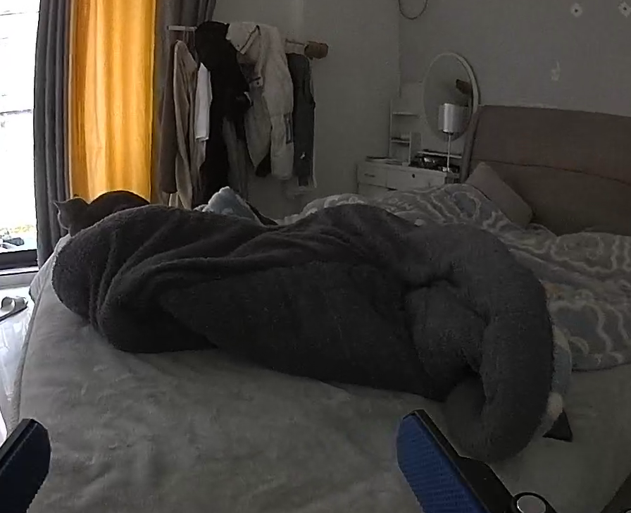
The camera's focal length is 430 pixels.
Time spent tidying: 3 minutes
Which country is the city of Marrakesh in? Morocco
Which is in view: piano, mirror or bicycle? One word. Mirror
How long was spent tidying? 3 minutes
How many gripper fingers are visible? Two gripper fingers are visible.
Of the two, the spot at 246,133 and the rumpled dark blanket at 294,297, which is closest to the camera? The rumpled dark blanket at 294,297
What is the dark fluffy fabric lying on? The dark fluffy fabric is lying on the bed.
